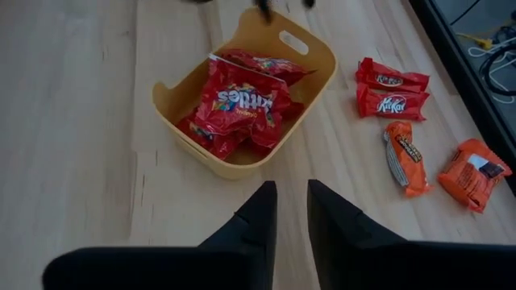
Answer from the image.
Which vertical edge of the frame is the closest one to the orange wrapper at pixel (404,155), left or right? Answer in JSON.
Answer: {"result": "right"}
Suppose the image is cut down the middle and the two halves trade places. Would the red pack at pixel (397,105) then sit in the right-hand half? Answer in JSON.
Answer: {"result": "no"}
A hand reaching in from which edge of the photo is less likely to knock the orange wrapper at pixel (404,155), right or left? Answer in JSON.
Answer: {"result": "left"}
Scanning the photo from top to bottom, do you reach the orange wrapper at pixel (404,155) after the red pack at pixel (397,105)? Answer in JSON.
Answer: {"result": "yes"}
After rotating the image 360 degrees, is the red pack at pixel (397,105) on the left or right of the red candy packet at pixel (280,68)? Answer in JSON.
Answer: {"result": "right"}
